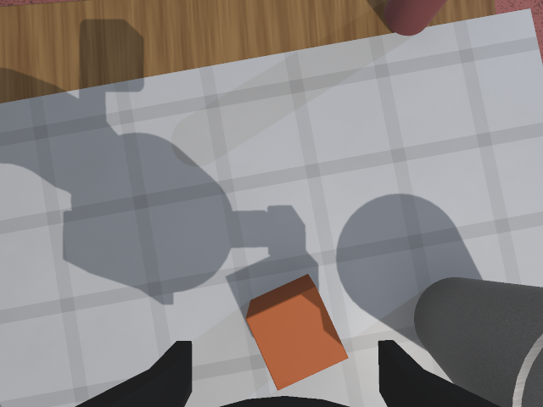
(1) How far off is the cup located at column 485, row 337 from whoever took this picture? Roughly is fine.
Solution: Its depth is about 14 cm.
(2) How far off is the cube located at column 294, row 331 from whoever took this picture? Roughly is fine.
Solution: Its depth is about 18 cm.
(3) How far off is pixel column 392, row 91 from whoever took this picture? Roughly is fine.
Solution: Its depth is about 23 cm.
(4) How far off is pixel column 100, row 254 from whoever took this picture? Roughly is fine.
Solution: Its depth is about 22 cm.
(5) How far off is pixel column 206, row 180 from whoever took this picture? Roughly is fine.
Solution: Its depth is about 22 cm.
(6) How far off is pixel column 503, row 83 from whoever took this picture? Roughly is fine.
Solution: Its depth is about 23 cm.
